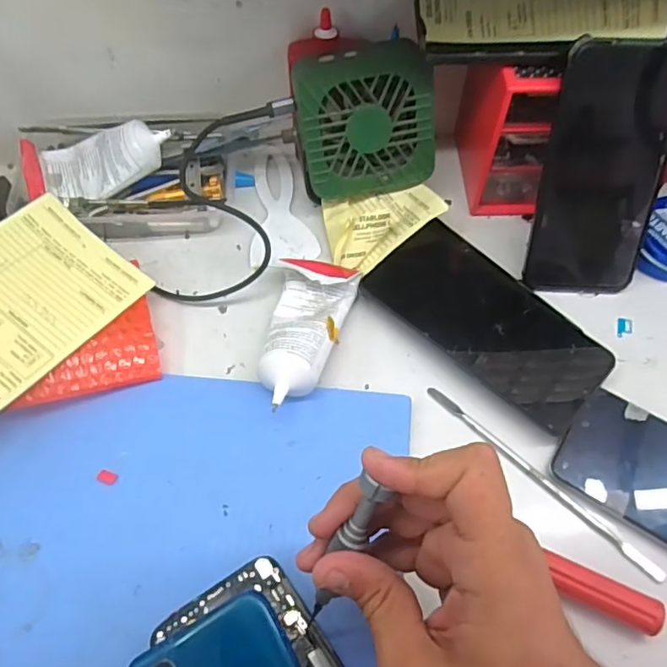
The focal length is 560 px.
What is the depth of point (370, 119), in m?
0.401
